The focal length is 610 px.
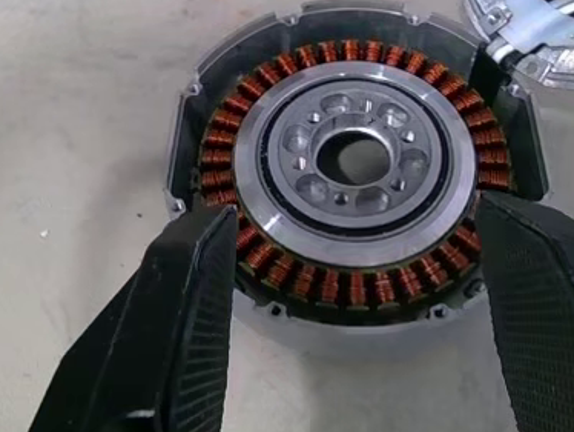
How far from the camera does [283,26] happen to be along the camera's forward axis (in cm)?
16.7

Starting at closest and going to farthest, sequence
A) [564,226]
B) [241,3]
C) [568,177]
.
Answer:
[564,226], [568,177], [241,3]

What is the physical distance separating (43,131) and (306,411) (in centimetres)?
11.8

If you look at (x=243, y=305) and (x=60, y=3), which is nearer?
(x=243, y=305)

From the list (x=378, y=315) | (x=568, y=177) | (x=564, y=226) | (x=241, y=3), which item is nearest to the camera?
(x=564, y=226)

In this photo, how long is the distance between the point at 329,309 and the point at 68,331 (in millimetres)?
71

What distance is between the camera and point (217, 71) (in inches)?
6.51

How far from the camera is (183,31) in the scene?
0.206 m

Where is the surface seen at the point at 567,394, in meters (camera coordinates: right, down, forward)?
(0.032, 0.021, 0.071)

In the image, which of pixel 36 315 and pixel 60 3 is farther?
pixel 60 3

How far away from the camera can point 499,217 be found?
0.095 metres

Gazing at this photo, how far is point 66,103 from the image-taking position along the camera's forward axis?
0.196m

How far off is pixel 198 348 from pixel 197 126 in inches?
3.87

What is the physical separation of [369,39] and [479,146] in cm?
4.5

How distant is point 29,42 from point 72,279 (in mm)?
93

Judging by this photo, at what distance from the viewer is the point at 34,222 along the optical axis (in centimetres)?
17.8

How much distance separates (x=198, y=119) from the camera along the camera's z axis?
163 millimetres

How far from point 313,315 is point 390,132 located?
4.9 centimetres

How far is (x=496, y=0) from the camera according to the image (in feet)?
0.511

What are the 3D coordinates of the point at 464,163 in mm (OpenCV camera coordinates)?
(43, -13, 148)

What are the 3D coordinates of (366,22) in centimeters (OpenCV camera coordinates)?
(2.2, -5.4, 16.8)

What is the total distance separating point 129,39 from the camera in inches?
8.12
